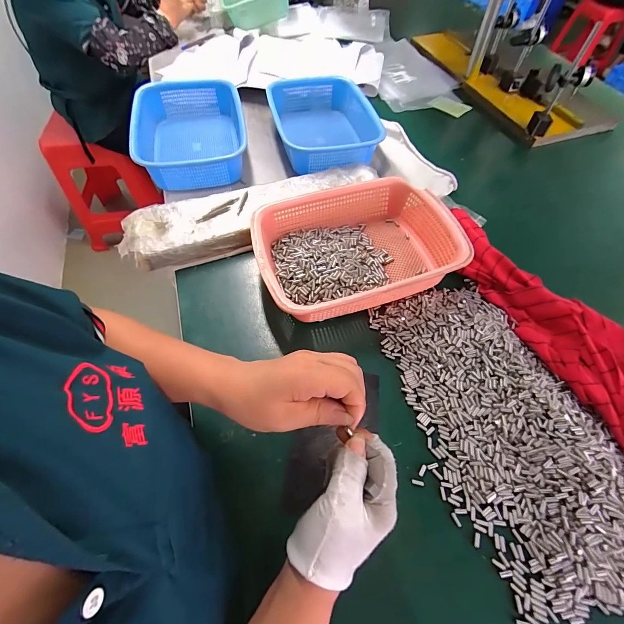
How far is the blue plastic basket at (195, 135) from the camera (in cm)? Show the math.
Opposite edges: (129, 136), (246, 136)
True span: about 24.0 cm
Apparent span = 246 - 129 = 117 px
Focal length: about 320 px
Depth = focal length * true span / apparent span = 320 * 24.0 / 117 = 65.6 cm
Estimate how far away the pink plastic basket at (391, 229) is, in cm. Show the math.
Opposite edges: (260, 276), (458, 222)
True span: about 31.7 cm
Apparent span = sqrt((458 - 260)^2 + (276 - 222)^2) = 205 px
Depth = focal length * true span / apparent span = 320 * 31.7 / 205 = 49.5 cm
